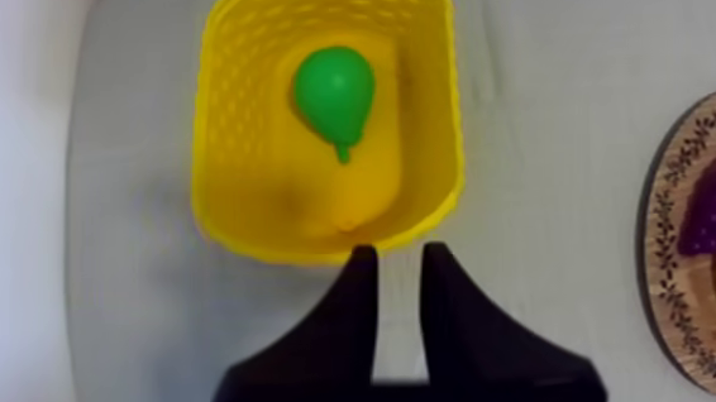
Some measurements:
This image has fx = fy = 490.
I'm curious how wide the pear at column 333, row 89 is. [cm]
The breadth of the pear at column 333, row 89 is about 6.9 cm.
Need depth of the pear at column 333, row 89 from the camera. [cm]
From the lens, the pear at column 333, row 89 is about 38.4 cm away.
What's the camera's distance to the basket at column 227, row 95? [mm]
Looking through the camera, the basket at column 227, row 95 is about 378 mm away.
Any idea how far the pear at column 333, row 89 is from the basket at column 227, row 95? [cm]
distance from the pear at column 333, row 89 to the basket at column 227, row 95 is roughly 8.7 cm
